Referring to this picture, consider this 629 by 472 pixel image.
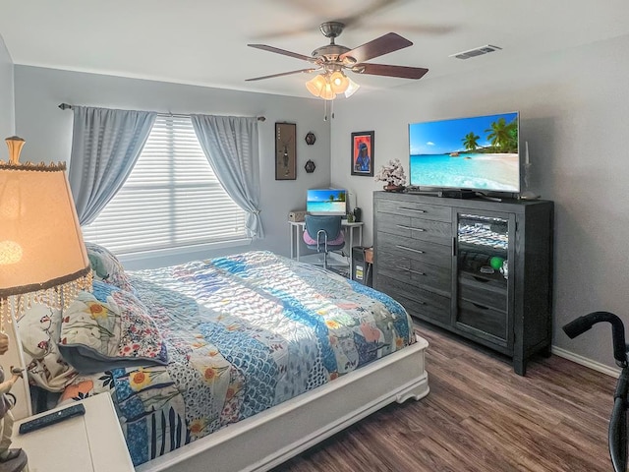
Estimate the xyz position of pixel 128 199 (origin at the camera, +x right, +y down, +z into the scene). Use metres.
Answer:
(-1.95, -0.39, 4.19)

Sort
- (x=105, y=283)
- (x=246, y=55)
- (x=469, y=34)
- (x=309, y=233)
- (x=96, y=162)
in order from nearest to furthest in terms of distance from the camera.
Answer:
(x=105, y=283)
(x=469, y=34)
(x=246, y=55)
(x=96, y=162)
(x=309, y=233)

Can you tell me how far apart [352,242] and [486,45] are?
2892 mm

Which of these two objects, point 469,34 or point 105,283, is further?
point 469,34

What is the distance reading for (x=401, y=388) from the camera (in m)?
2.58

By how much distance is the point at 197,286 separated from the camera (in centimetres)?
299

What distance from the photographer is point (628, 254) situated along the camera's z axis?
2.79m

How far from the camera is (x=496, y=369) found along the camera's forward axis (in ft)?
10.0

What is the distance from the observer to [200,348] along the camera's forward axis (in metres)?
1.98

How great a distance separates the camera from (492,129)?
316 centimetres

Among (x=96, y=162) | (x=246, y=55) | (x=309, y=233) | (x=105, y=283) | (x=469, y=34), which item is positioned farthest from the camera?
(x=309, y=233)

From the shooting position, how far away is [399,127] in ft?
14.9

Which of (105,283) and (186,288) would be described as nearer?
(105,283)

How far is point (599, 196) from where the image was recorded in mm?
2906

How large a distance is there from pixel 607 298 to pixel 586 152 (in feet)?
3.54

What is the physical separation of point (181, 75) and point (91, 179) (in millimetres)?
1331

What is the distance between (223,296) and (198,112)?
8.35 feet

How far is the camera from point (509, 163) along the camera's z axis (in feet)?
10.1

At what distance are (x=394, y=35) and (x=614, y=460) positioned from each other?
189 centimetres

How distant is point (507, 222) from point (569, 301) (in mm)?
853

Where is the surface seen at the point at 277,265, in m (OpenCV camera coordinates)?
(-0.32, 0.25, 3.51)

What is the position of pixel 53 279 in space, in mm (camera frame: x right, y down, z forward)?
(-592, 99, 907)

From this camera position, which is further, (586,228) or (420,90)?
(420,90)
